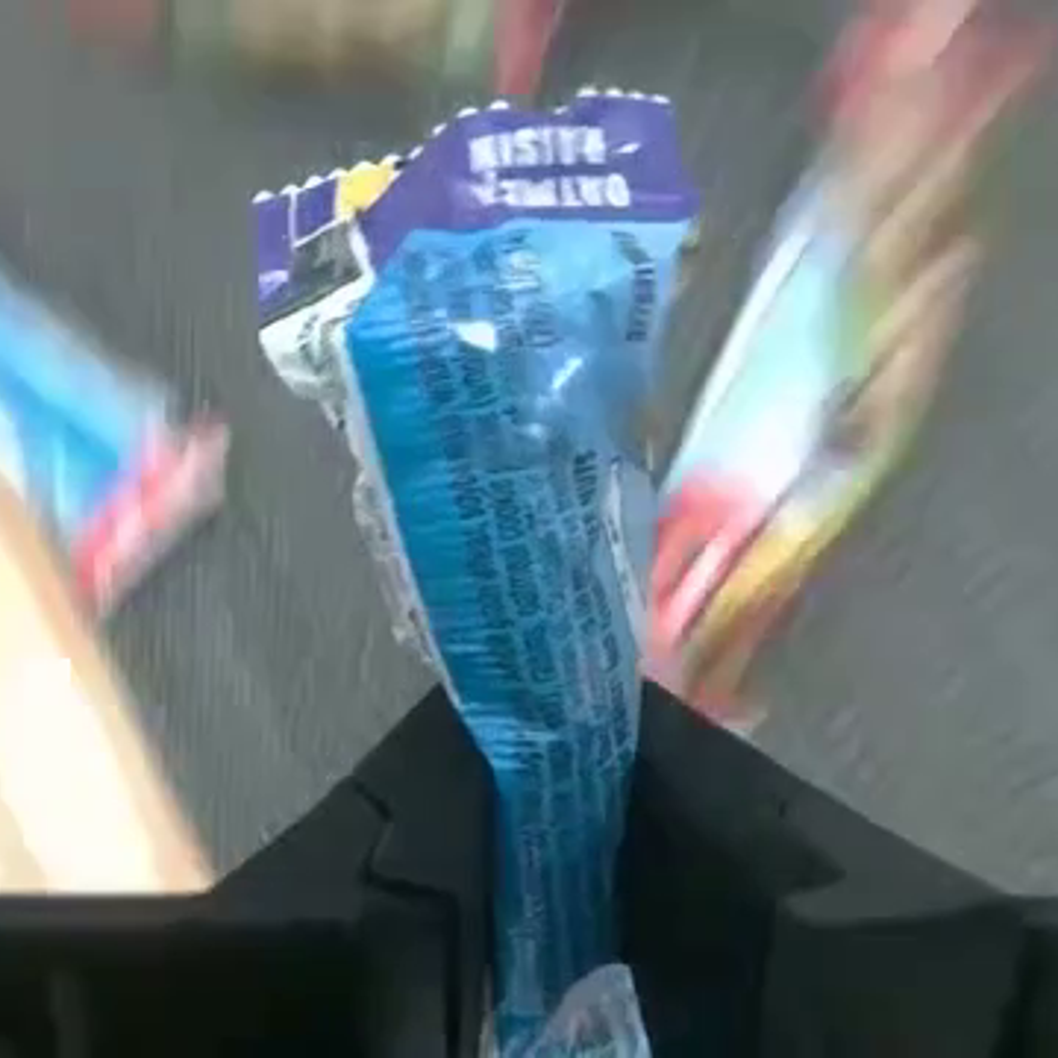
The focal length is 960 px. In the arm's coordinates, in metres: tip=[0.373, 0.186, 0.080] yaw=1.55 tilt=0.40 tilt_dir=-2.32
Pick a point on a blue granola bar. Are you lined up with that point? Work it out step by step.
Blue granola bar: pixel (506, 468)
Where the gripper would land: (639, 583)
Gap right in the image ~ 0.005 m (as if seen from straight overhead; perspective puts the point's pixel left of the landing spot)
Gap up in the image ~ 0.026 m
Image right, in the arm's axes = (cos(yaw), sin(yaw)) = (cos(1.55), sin(1.55)) = (0.021, 1.000)
Image up, in the arm's axes = (-sin(yaw), cos(yaw)) = (-1.000, 0.021)
Move = gap right * image right + gap up * image up = 0.005 * (0.021, 1.000) + 0.026 * (-1.000, 0.021) = (-0.026, 0.006) m
New position = tip + move = (0.373, 0.186) + (-0.026, 0.006) = (0.347, 0.192) m
Length of the move = sqrt((-0.026)**2 + 0.006**2) = 0.027 m
Lined up (within 0.02 m)? 0.027 >= 0.02, so no
